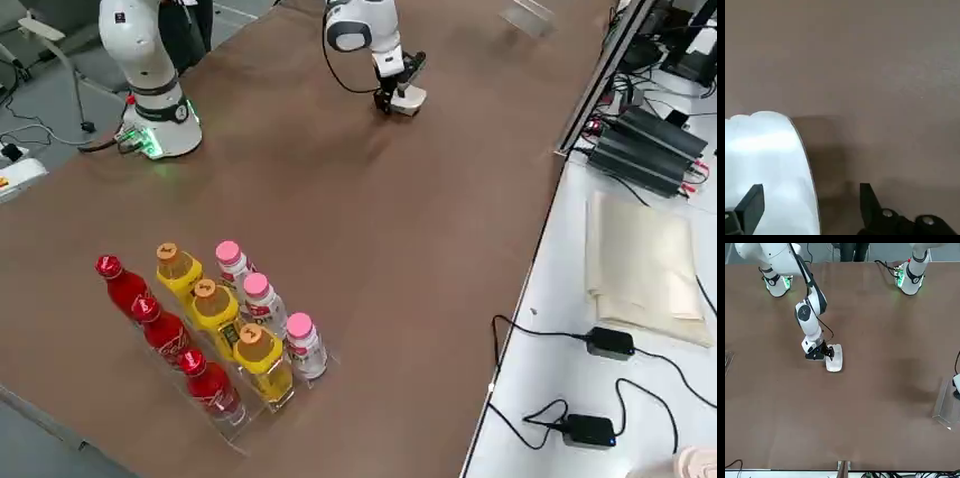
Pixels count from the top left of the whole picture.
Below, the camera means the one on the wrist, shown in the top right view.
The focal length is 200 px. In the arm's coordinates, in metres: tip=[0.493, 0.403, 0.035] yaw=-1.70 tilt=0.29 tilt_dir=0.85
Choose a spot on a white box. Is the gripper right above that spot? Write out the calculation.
White box: at (745, 168)
Spot straight below the gripper: (817, 183)
Offset right in the picture ≈ -0.060 m
Offset up in the picture ≈ 0.012 m
Picture right, in the arm's axes = (cos(yaw), sin(yaw)) = (cos(-1.70), sin(-1.70)) = (-0.129, -0.992)
Picture up, in the arm's axes = (-sin(yaw), cos(yaw)) = (0.992, -0.129)
Move = offset right * picture right + offset up * picture up = -0.060 * (-0.129, -0.992) + 0.012 * (0.992, -0.129) = (0.020, 0.058) m
New position = tip + move = (0.493, 0.403) + (0.020, 0.058) = (0.513, 0.461) m
Length of the move = sqrt(0.020^2 + 0.058^2) = 0.061 m
Lined up (within 0.02 m)? 0.061 >= 0.02, so no
